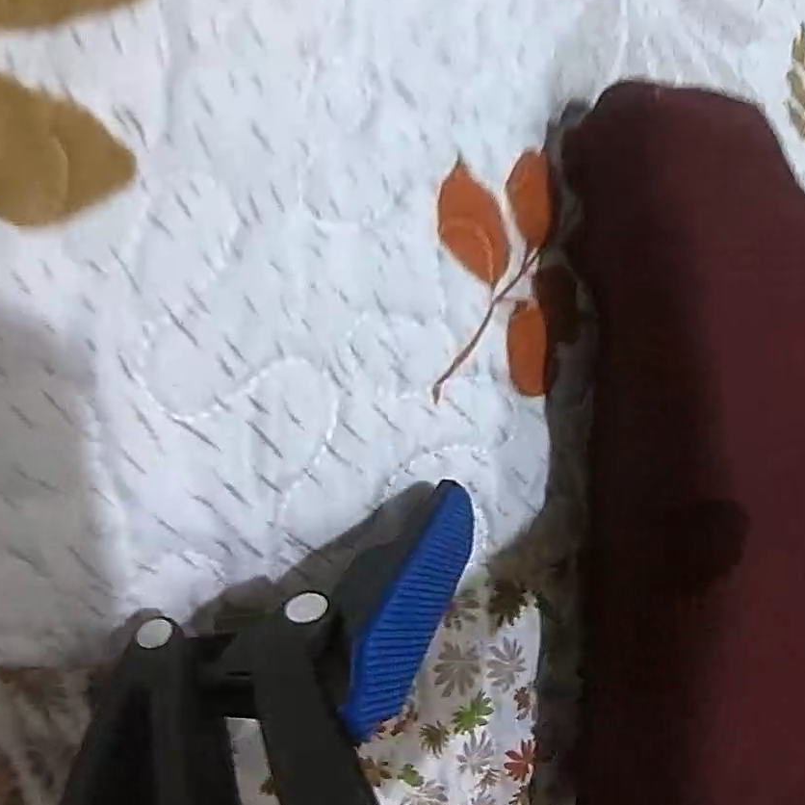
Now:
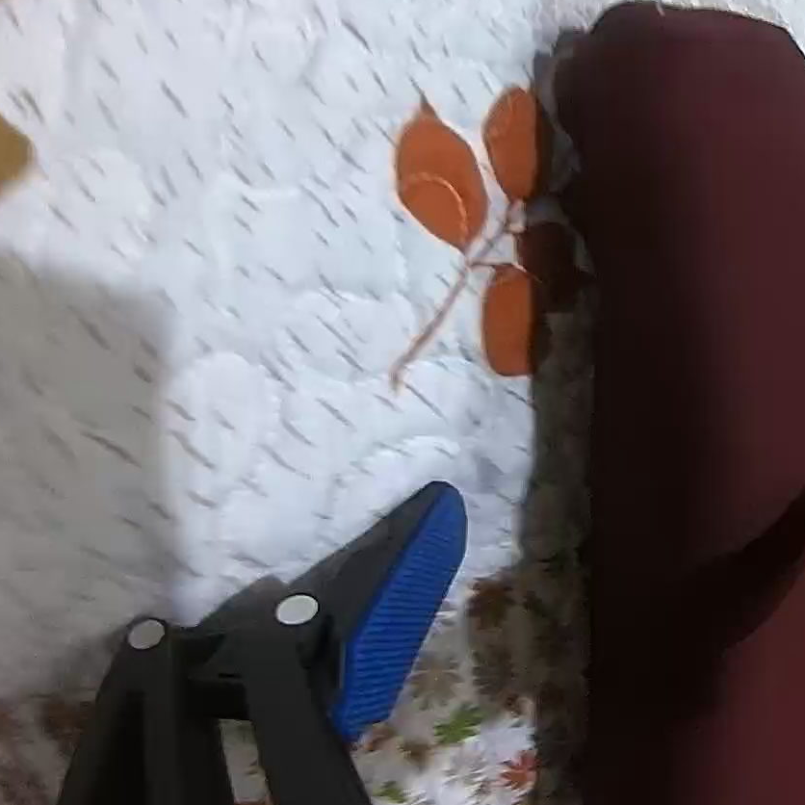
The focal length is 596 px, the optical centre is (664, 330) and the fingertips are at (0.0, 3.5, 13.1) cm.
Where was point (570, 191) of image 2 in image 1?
[574, 241]
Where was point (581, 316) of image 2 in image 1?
[582, 348]
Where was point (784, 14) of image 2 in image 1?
[755, 86]
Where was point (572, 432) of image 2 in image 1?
[575, 449]
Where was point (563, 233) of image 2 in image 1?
[568, 277]
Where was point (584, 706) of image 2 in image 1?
[578, 706]
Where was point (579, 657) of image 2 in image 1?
[575, 657]
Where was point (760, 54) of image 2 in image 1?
[735, 130]
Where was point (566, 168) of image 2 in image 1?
[571, 221]
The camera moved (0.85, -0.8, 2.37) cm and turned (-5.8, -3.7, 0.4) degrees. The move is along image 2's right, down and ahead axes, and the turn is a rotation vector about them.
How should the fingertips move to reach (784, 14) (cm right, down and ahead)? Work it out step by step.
Same point in image 1: (755, 86)
Lens distortion: too large to triangulate
Depth by eye ≈ 23.8 cm
Right of the camera ≈ 5.4 cm
Down from the camera ≈ -14.2 cm
Offset = (right, down, depth) - fingertips = (5.4, -14.2, 23.8) - (0.0, 3.5, 13.1) = (5.4, -17.7, 10.7) cm
Between the fingers? no
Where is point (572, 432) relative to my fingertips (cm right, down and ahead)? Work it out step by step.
Same point in image 1: (575, 449)
Lens distortion: small
With the camera's turn undone = (575, 449) rotated by (5.8, 3.7, -0.4) degrees = (616, 387)
Parallax in y = 387 - 432 = -45 px
Pixels from centre = 387 - 330 = 57 px
Depth = (focal length × move down - pixels from centre × move ahead) / parallax = (596 × (-0.8) - 57 × 2.37) / (-45) = (-476.8 - 135.09) / (-45) = -611.89 / (-45) = 13.6 cm
Right of the camera = (x - centre x) × depth / focal length = (572 - 664) × 13.6 / 596 = -2.1 cm
Down from the camera = (y - centre y) × depth / focal length = (432 - 330) × 13.6 / 596 = 2.3 cm
Offset = (right, down, depth) - fingertips = (-2.1, 2.3, 13.6) - (0.0, 3.5, 13.1) = (-2.1, -1.2, 0.5) cm
Between the fingers? maybe
